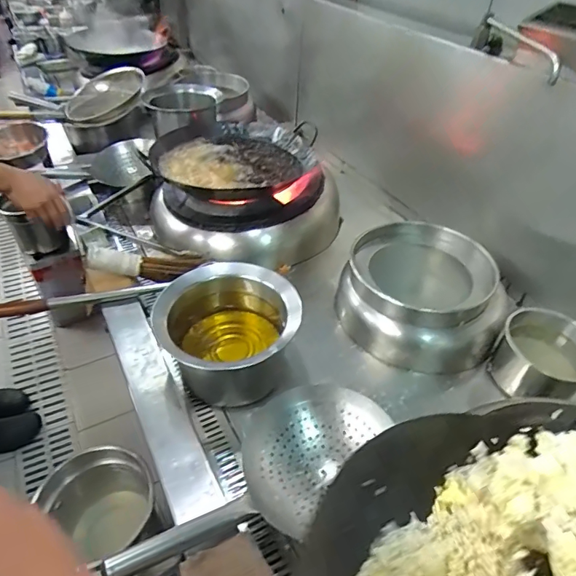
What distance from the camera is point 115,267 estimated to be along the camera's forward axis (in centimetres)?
101.3

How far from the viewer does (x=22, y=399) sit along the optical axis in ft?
5.28

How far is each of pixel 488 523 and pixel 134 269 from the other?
0.83 m

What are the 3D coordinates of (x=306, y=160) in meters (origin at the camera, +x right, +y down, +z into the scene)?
(0.051, -0.347, 1.212)

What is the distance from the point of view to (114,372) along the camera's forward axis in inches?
69.26

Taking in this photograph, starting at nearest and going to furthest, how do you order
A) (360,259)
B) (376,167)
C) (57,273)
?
(360,259) → (376,167) → (57,273)

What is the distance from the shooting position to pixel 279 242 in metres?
1.15

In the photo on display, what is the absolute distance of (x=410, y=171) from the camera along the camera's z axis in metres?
1.40

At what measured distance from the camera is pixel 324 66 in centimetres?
162.1

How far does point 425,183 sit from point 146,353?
95.4cm

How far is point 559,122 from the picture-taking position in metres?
0.92

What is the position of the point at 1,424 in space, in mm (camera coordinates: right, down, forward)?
(-965, 458, 1496)

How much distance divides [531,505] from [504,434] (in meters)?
0.08

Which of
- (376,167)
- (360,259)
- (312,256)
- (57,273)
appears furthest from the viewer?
(57,273)

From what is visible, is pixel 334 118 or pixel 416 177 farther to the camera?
pixel 334 118

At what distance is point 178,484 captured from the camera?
689 mm

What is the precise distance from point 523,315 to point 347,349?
1.183ft

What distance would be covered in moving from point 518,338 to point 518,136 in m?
0.48

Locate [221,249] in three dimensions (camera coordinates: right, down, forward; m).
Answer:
(-0.175, -0.101, 1.160)

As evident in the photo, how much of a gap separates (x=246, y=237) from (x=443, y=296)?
0.50 meters

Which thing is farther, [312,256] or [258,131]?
[258,131]

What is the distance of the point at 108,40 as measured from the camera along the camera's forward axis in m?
1.86

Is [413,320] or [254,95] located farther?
[254,95]
